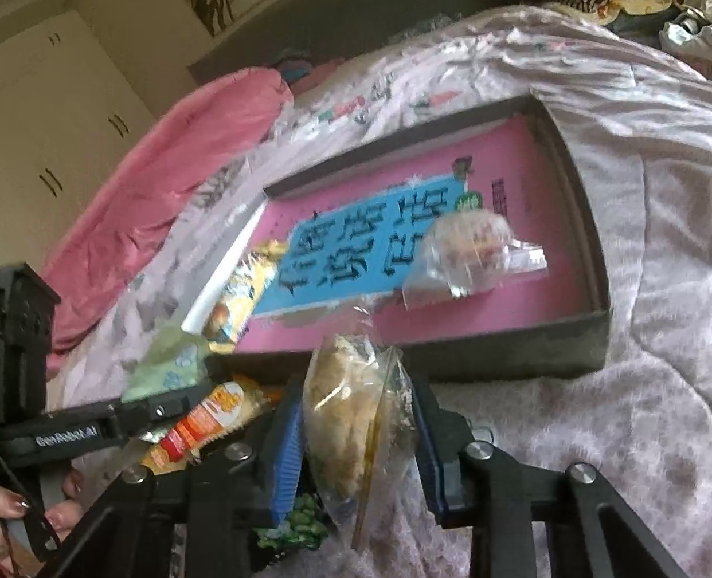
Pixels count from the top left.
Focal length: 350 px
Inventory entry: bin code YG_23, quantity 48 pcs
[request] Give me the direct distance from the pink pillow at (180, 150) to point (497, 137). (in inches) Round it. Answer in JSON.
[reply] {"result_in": 32}
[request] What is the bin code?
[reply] The bin code is YG_23.
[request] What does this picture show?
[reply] A black gripper holds a clear-wrapped, tan item in front of a shallow open box on a bed, with other small packets nearby.
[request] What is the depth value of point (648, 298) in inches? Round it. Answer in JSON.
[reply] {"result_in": 5}
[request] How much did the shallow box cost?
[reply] The photo can't tell me the price of the box.
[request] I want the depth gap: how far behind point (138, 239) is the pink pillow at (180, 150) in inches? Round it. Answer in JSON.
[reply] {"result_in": 5}
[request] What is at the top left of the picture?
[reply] A pale cabinet with dark handles
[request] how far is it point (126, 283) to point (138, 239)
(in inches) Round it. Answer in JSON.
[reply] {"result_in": 4}
